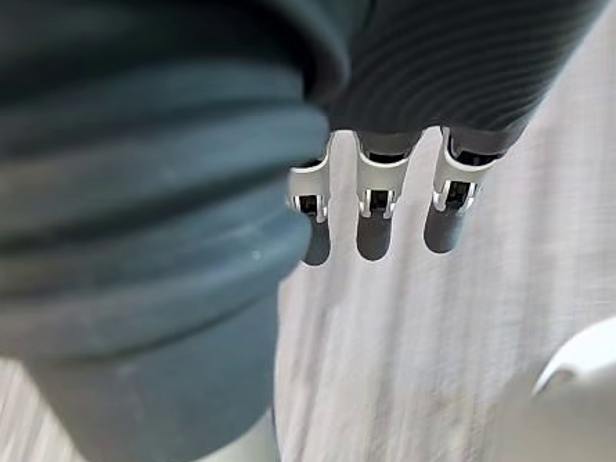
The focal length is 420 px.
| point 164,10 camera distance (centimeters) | 5.0 |
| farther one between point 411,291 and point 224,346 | point 411,291 |
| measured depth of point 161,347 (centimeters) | 5.5 |
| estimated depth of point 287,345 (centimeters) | 64.7 |
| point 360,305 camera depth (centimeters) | 61.1 |
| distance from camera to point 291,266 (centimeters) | 6.8 |
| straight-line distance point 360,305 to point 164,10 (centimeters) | 58.4 |
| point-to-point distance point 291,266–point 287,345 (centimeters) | 60.6 |
